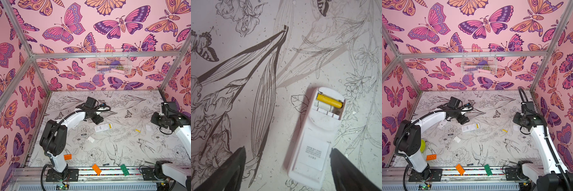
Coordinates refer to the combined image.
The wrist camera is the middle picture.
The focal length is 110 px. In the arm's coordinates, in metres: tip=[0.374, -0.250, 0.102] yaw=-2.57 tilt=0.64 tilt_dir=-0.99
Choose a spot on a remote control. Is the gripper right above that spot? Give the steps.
Remote control: at (315, 137)
Spot straight below the gripper: (286, 134)
Error right in the image ≈ 0.047 m
Error up in the image ≈ -0.001 m
Image right, in the arm's axes = (cos(yaw), sin(yaw)) = (cos(-2.57), sin(-2.57)) = (-0.841, -0.541)
Image up, in the arm's axes = (-sin(yaw), cos(yaw)) = (0.541, -0.841)
Move = error right · image right + error up · image up = 0.047 · (-0.841, -0.541) + (-0.001) · (0.541, -0.841) = (-0.040, -0.025) m
New position = tip + move = (0.374, -0.250) + (-0.040, -0.025) = (0.334, -0.275) m
Distance to move = √((-0.040)² + (-0.025)²) = 0.047 m
Lined up (within 0.02 m)? 0.047 ≥ 0.02, so no
